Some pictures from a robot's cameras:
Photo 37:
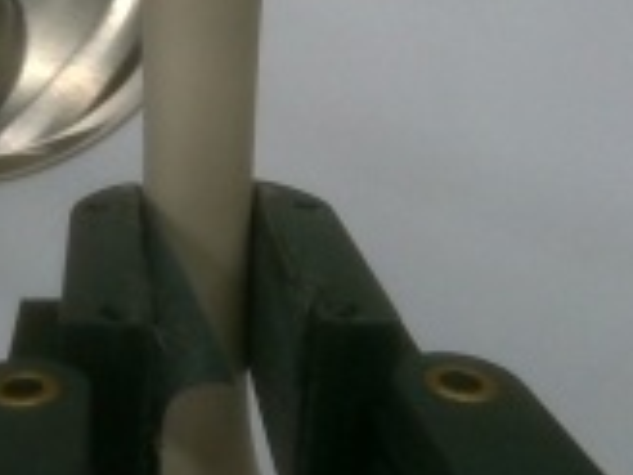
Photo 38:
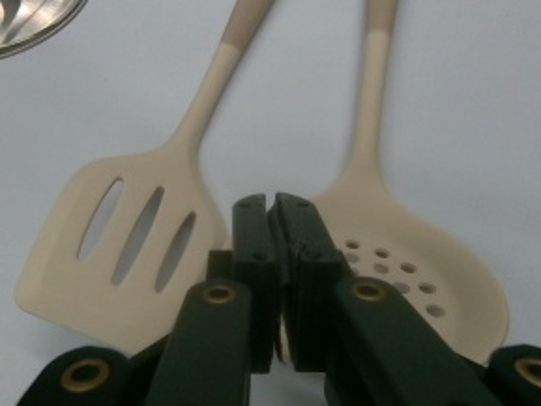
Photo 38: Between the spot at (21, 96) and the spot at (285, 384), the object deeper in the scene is the spot at (21, 96).
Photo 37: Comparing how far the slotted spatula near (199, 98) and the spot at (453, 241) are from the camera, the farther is the spot at (453, 241).
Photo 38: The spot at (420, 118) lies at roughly 0.232 meters from the camera.
